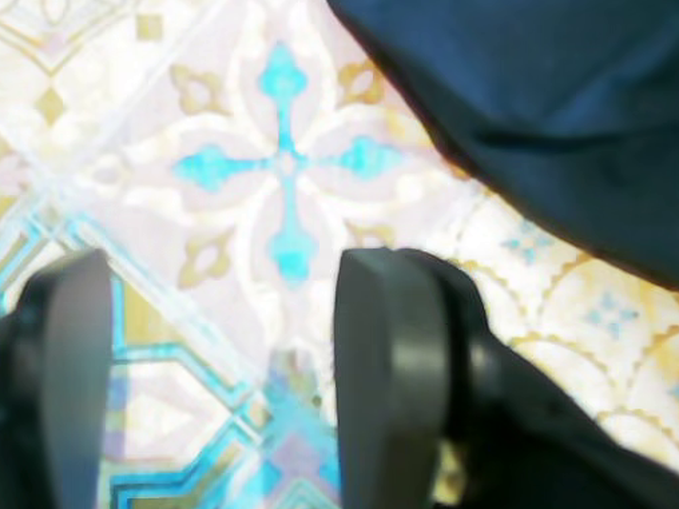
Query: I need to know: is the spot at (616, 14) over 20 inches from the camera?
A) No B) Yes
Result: A
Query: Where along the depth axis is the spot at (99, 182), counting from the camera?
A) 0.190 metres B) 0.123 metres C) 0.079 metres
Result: A
